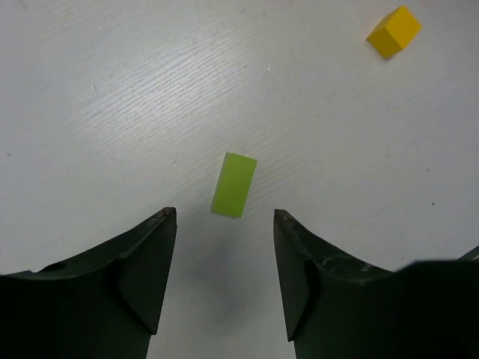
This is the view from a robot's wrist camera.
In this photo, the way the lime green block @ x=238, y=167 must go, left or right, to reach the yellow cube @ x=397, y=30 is right.
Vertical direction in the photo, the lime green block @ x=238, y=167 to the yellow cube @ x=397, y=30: up.
